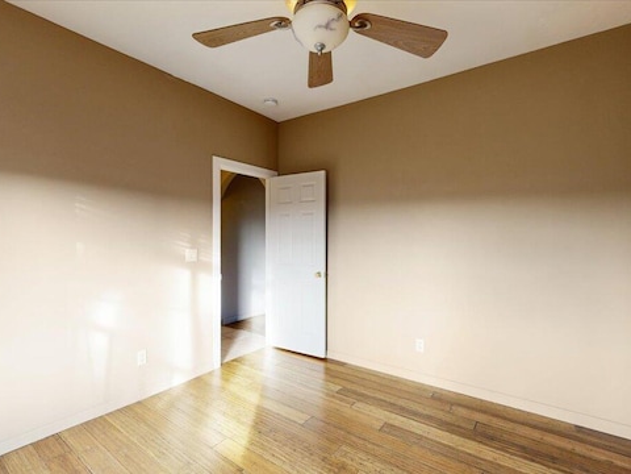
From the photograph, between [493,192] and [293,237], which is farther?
[293,237]

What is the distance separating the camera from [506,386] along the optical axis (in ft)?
8.27

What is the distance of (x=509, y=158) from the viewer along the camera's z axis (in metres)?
2.51

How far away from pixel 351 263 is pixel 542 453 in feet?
6.54

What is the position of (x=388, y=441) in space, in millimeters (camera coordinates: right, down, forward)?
(475, 1322, 2095)

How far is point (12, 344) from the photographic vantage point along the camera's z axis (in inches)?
78.1

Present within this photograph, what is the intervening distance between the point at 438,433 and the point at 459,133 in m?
2.30

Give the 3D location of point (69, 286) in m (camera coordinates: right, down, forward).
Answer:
(-1.68, 0.34, 2.22)

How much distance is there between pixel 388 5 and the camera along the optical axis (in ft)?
6.31

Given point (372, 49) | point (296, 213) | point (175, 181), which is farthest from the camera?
point (296, 213)

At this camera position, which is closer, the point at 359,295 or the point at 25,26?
the point at 25,26

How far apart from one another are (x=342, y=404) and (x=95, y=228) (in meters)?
2.27

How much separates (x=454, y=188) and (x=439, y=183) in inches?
5.2

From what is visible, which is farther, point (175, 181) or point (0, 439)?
point (175, 181)

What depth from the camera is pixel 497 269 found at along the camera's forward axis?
2.55 metres

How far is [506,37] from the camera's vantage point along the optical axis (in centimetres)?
224

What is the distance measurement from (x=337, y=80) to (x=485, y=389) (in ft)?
9.44

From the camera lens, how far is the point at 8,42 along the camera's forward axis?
6.45 feet

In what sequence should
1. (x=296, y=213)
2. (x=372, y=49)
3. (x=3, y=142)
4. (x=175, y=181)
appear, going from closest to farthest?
(x=3, y=142), (x=372, y=49), (x=175, y=181), (x=296, y=213)

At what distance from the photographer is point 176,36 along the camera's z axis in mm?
2277

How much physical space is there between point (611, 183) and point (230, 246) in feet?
14.7

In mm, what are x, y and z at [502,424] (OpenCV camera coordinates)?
(1321, 1317, 2274)

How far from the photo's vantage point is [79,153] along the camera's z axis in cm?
227
